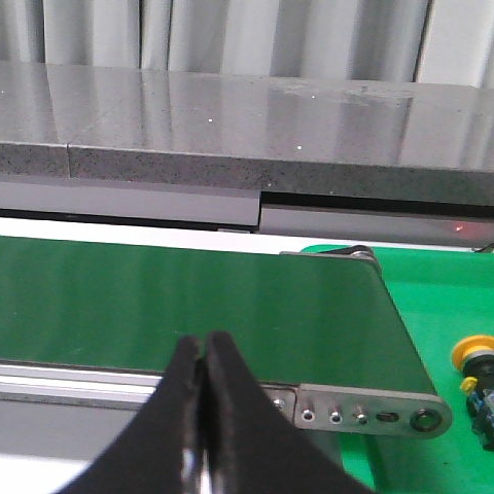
- the metal end plate size along longest axis (mm): 81
